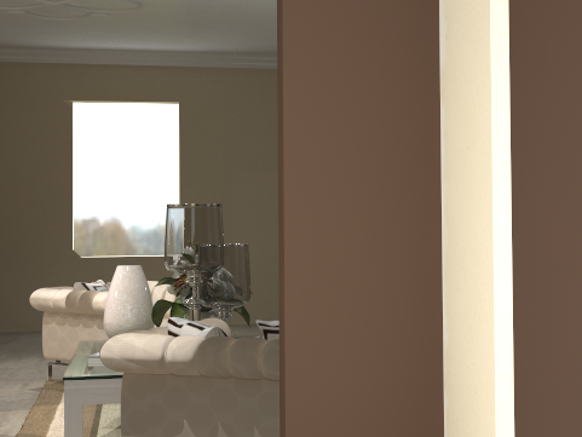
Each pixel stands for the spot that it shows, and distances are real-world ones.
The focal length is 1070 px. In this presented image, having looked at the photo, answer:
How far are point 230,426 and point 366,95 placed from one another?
8.81 feet

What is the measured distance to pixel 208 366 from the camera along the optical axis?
3.46 meters

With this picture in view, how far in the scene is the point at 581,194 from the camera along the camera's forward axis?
3.09 feet

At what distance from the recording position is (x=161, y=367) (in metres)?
3.55

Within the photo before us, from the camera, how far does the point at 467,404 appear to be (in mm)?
854

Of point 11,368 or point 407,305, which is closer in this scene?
point 407,305

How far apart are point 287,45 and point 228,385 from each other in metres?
2.67

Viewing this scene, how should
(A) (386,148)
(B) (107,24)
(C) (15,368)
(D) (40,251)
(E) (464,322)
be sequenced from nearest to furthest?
(E) (464,322) < (A) (386,148) < (C) (15,368) < (B) (107,24) < (D) (40,251)

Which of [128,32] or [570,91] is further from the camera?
[128,32]

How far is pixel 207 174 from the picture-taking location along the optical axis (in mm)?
9473

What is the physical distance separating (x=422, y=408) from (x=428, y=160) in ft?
0.70

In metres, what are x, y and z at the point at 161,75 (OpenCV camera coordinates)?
(-1.12, -1.24, 9.41)

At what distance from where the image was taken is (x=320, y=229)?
91cm

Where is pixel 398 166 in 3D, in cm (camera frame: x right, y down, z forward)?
(9, -4, 92)

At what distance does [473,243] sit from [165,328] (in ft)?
10.1

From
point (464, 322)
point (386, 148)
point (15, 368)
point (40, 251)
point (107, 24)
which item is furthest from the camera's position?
point (40, 251)

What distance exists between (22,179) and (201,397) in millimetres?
6125

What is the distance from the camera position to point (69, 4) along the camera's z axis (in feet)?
24.0

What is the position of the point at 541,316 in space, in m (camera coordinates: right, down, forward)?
(0.22, 0.09, 0.94)

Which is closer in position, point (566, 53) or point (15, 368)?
point (566, 53)

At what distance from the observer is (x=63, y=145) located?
931 centimetres

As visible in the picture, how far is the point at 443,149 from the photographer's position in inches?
36.1

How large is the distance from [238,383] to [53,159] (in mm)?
6199
